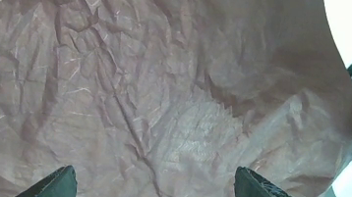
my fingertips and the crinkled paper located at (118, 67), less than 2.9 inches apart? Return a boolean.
False

